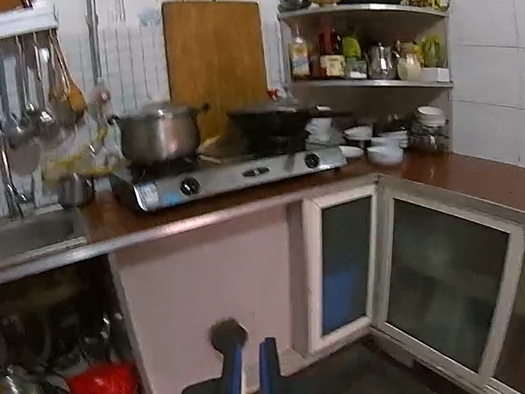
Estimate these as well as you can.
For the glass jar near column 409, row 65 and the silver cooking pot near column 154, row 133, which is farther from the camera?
the glass jar
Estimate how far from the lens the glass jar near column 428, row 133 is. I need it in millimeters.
1561 mm
